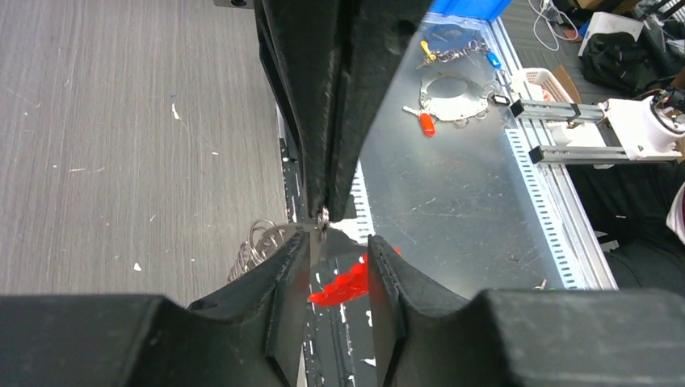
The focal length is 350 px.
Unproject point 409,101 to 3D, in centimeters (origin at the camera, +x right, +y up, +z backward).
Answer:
(12.7, 18.0, -66.4)

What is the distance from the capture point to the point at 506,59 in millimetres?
808

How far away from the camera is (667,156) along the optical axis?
0.770m

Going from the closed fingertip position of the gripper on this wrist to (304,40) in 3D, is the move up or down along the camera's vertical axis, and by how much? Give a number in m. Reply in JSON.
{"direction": "up", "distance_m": 0.060}

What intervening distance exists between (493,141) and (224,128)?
0.504 meters

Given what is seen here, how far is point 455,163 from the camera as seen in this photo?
63.6cm

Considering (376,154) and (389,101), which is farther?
(389,101)

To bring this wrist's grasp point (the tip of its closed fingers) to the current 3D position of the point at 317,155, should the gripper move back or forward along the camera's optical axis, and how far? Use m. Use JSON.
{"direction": "back", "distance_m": 0.027}

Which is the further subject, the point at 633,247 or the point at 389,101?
the point at 633,247

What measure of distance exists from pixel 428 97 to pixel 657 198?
61.1cm

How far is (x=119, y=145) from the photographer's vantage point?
1.551ft

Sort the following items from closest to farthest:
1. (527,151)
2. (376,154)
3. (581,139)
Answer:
(376,154) < (527,151) < (581,139)

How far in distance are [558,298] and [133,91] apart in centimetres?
60.1

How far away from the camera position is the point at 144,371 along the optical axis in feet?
0.107

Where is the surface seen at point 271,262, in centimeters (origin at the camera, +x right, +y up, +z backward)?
(-2.2, -2.0, -10.6)

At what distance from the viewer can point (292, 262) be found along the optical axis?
10.7cm

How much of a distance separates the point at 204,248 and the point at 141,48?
13.44 inches

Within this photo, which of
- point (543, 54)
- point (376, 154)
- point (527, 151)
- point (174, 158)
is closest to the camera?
point (174, 158)

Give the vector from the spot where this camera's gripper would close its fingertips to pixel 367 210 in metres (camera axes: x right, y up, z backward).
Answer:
(0.042, -0.004, -0.395)

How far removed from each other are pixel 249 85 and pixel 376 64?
519 mm

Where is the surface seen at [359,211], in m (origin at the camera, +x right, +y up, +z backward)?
(0.026, -0.024, -0.539)

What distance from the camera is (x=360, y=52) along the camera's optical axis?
9.9 cm

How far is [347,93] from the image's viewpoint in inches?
4.23

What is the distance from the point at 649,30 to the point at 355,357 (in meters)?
3.481

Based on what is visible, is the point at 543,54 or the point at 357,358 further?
the point at 543,54

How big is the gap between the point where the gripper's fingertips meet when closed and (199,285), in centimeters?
34.7

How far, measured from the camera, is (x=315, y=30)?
0.093 meters
